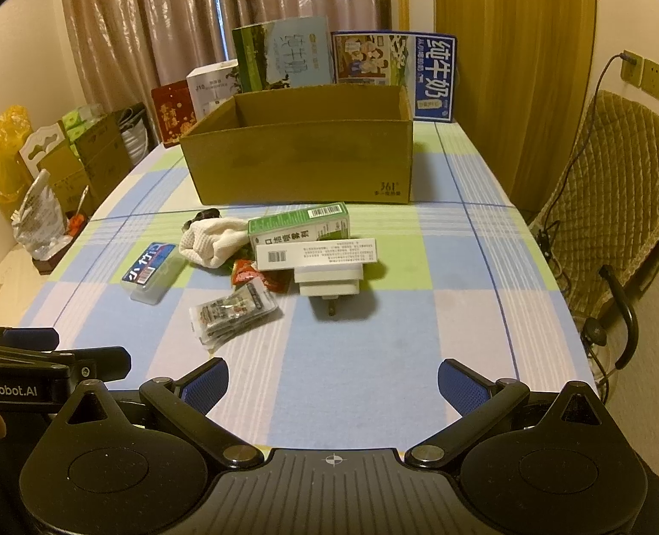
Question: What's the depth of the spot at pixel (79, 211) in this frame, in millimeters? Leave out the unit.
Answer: 1016

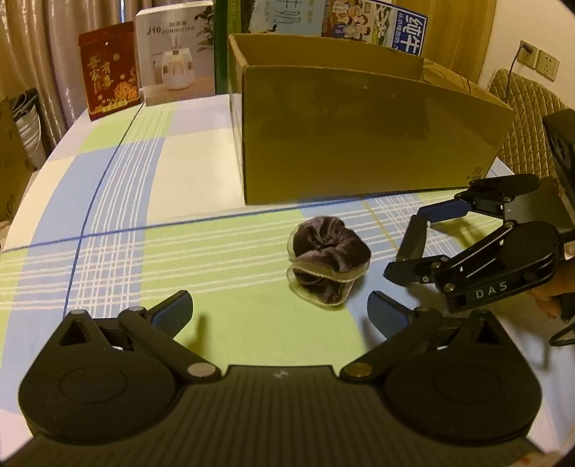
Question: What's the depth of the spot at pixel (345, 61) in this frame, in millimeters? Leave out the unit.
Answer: 344

